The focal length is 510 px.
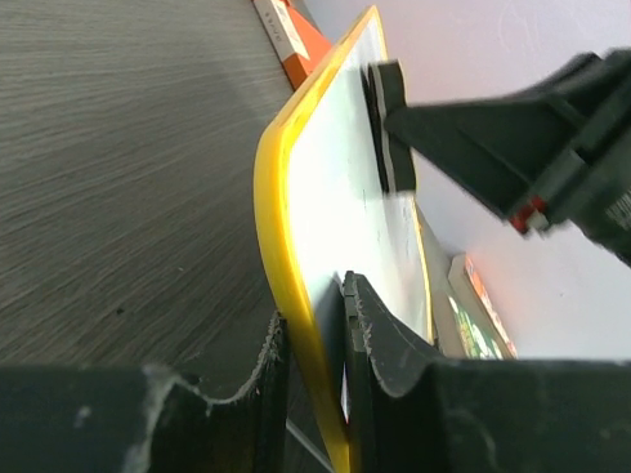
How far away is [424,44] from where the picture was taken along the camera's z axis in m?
0.767

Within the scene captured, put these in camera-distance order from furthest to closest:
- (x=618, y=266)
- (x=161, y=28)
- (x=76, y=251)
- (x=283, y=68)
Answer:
(x=618, y=266) > (x=283, y=68) > (x=161, y=28) > (x=76, y=251)

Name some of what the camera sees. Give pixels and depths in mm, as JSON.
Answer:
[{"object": "orange folder", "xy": [286, 36], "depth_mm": 542}, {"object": "dark counter", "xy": [74, 112], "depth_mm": 253}, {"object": "whiteboard", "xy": [349, 215], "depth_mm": 173}]

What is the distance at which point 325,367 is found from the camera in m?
0.116

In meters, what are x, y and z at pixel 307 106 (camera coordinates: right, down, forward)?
(-0.002, -0.036, 0.140)

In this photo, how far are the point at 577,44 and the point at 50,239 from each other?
0.749 m

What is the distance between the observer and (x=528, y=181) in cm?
25.2

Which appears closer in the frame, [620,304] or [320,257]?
[320,257]

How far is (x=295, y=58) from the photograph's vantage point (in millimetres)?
541

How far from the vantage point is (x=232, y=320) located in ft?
0.952

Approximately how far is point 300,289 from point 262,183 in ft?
0.079

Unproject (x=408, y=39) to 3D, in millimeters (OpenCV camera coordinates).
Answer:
(145, -307, 771)

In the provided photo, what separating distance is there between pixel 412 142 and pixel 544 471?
24.5 cm

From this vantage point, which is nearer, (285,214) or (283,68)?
(285,214)

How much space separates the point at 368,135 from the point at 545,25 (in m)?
0.603

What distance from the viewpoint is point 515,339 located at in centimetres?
88.4

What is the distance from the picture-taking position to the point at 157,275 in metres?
0.255

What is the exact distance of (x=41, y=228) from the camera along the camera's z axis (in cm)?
21.0
